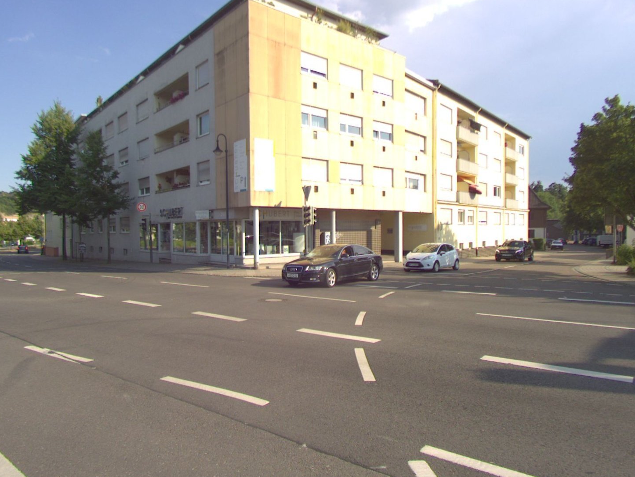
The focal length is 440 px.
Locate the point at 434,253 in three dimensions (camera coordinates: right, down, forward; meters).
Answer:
(5.72, 0.73, 22.01)

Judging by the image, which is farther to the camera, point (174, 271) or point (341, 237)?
point (341, 237)

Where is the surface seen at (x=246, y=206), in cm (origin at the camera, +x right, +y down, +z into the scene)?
(-361, -158, 2208)

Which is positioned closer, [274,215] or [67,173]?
[274,215]

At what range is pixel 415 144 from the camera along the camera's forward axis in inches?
1276

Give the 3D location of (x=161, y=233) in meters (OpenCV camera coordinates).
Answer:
(-11.18, -0.35, 30.68)

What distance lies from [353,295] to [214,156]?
48.0 feet

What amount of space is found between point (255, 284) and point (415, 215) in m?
21.9

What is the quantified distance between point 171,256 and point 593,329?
82.8ft

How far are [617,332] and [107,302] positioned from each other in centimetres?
1079

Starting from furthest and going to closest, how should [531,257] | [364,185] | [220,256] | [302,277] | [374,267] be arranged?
1. [531,257]
2. [364,185]
3. [220,256]
4. [374,267]
5. [302,277]

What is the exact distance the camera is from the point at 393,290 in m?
13.6

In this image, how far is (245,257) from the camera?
23.3 metres

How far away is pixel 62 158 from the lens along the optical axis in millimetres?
40929

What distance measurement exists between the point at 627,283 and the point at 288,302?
1258cm

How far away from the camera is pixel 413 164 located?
31.6m

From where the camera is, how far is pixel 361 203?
26.5 meters

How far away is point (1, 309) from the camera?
980 cm

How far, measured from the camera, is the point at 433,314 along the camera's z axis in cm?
910

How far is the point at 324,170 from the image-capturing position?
24.7m

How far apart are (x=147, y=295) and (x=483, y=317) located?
901 cm

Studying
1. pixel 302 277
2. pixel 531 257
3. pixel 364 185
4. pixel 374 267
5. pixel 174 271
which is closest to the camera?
pixel 302 277

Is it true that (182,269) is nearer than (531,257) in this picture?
Yes
